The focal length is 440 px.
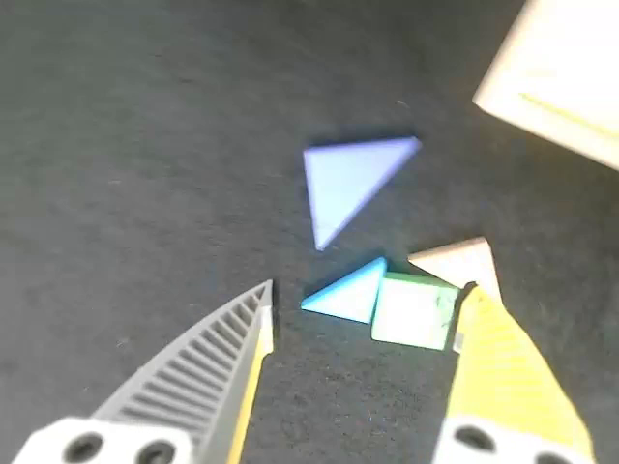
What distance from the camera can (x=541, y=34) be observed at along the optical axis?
6.46 inches

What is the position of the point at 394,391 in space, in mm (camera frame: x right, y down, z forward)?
(51, 88, 235)

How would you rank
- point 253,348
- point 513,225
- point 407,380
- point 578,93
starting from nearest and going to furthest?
point 253,348, point 578,93, point 513,225, point 407,380

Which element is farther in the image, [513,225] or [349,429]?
[349,429]

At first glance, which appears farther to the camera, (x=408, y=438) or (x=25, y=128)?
(x=408, y=438)

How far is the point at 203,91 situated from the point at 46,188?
9.8 cm

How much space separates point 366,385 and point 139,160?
16.3cm

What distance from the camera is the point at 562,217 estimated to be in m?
0.190

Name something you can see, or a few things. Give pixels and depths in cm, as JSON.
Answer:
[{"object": "tan triangle", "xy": [459, 264], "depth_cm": 20.1}, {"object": "purple triangle", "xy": [348, 178], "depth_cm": 19.8}, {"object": "green square", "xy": [415, 311], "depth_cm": 20.6}, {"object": "blue triangle", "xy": [347, 293], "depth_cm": 21.3}, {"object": "wooden tray", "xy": [561, 78], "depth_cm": 16.8}, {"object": "black cloth", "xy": [146, 116], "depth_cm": 20.2}]

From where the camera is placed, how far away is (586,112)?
17.1 centimetres

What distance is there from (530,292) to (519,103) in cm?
8.7

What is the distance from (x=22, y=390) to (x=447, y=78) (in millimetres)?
300

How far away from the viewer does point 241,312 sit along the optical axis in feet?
0.370

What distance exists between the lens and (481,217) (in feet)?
0.639

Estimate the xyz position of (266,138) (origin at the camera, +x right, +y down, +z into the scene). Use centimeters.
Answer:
(-1.5, -3.9, 19.7)

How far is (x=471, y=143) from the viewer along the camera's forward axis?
0.185m

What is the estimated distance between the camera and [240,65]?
18.8 cm

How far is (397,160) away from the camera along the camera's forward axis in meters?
0.192
